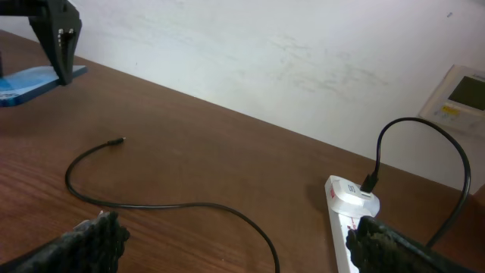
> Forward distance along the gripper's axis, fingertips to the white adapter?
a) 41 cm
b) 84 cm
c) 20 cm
c)
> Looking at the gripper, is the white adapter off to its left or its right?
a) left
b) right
b)
